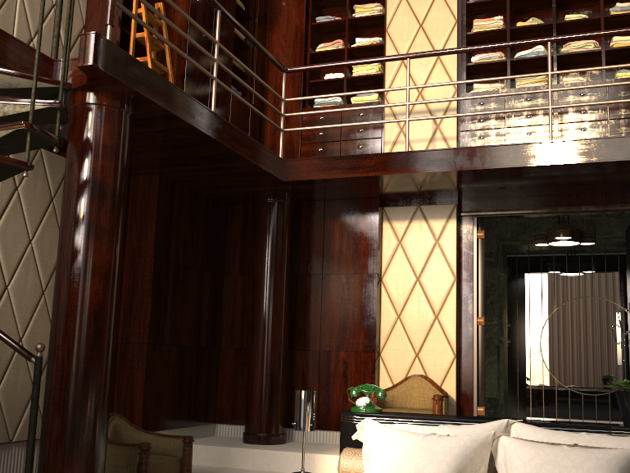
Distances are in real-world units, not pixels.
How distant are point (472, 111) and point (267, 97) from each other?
183cm

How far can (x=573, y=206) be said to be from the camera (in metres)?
5.41

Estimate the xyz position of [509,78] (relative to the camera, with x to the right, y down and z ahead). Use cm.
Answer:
(133, -108, 494)

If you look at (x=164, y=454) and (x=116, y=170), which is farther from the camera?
(x=164, y=454)

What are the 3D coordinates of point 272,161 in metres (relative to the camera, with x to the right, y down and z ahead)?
(-0.30, -0.54, 5.21)

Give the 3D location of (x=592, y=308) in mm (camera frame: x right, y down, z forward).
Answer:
(2678, 695, 6929)

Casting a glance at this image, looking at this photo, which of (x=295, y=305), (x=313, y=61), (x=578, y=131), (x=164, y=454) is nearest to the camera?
(x=164, y=454)

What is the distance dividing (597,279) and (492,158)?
110 inches

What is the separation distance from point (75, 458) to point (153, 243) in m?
2.06

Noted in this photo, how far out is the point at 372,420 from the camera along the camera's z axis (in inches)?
108

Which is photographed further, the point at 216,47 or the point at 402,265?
the point at 402,265

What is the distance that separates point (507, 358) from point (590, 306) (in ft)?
3.08

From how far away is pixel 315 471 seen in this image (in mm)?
4907

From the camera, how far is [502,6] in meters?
6.06

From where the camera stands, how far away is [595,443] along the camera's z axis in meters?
2.72

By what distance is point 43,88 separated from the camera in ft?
11.4

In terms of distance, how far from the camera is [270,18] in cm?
660

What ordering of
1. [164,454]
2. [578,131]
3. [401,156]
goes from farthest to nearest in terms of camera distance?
[578,131], [401,156], [164,454]

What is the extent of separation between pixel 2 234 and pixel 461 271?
130 inches

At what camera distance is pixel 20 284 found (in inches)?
170

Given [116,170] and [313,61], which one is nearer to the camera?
[116,170]

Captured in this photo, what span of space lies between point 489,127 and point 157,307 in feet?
9.49

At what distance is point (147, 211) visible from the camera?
527cm
